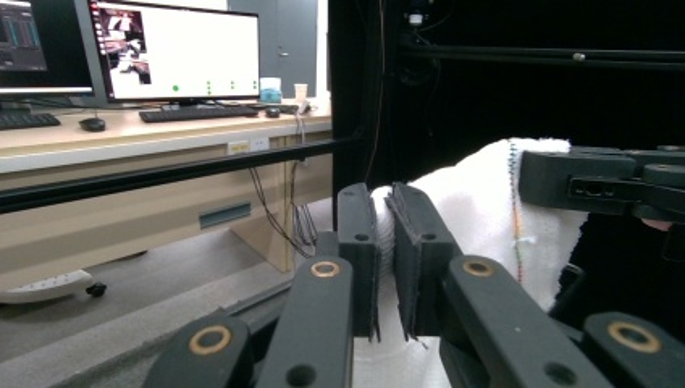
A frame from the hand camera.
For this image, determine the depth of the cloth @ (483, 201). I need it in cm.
16 cm, roughly.
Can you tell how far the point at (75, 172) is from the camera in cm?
Roughly 100 cm from the viewpoint.
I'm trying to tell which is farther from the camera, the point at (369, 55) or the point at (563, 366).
The point at (369, 55), I'd say.
